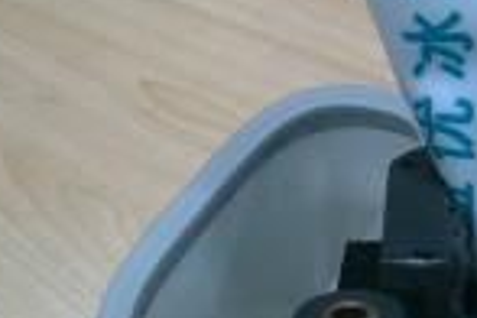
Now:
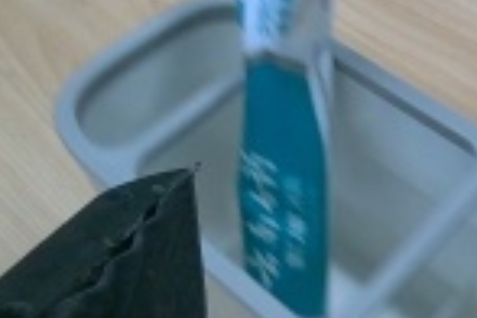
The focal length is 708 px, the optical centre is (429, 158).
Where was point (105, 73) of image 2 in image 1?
[165, 259]
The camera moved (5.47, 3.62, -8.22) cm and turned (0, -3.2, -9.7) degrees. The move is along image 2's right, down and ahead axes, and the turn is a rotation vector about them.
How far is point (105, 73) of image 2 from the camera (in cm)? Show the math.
In image 1: (165, 259)
Lens distortion: small
Without the rotation = (165, 259) rotated by (0, 3.2, 9.7) degrees = (196, 215)
Disparity in y = 215 - 73 = 142 px
Pixels from centre = 215 - 158 = 57 px
Depth = (focal length · move down - pixels from centre · move ahead) / disparity = (708 · 3.62 - 57 · (-8.22)) / 142 = (2562.96 - (-468.54)) / 142 = 3031.5 / 142 = 21.3 cm
